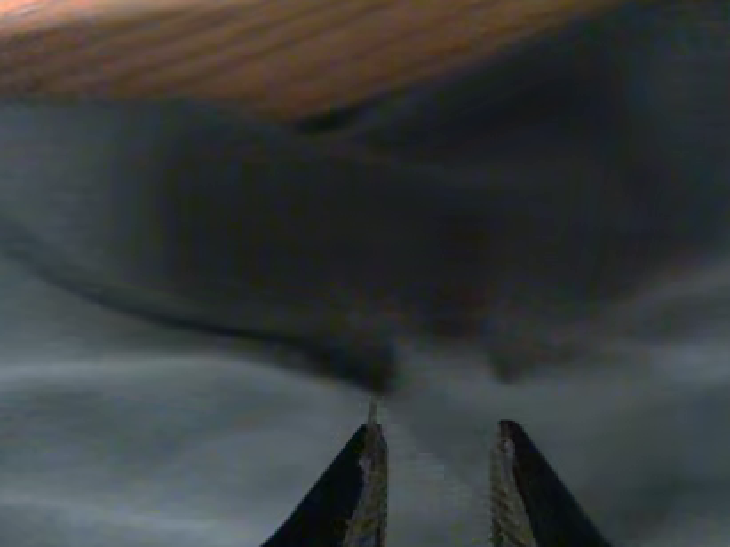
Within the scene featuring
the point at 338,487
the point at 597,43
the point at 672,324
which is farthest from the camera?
the point at 672,324

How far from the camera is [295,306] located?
0.410 ft

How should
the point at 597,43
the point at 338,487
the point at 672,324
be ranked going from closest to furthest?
the point at 338,487 < the point at 597,43 < the point at 672,324

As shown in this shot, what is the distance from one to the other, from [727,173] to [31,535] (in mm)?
178

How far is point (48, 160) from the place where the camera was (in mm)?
115

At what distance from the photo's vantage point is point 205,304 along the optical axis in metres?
0.126

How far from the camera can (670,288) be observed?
0.382ft

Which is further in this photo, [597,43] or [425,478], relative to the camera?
[425,478]

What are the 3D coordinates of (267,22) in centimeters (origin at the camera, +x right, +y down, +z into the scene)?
(-1.7, -4.4, 10.2)

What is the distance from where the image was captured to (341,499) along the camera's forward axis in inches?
2.72

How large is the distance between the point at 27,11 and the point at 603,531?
167 mm

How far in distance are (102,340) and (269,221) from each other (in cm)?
4.5

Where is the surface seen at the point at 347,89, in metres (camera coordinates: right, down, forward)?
(-0.003, -0.034, 0.106)

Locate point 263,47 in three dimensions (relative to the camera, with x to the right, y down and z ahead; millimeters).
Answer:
(-18, -40, 104)

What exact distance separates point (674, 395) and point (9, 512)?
0.519 ft

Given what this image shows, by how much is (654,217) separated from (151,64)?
0.100m

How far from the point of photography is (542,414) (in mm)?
131

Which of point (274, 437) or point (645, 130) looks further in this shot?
point (274, 437)

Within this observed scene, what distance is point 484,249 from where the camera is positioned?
118 millimetres

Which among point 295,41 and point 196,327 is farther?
point 196,327

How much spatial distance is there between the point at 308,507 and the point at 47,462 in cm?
10.0

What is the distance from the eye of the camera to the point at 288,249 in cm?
12.0

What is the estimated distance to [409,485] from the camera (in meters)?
0.141
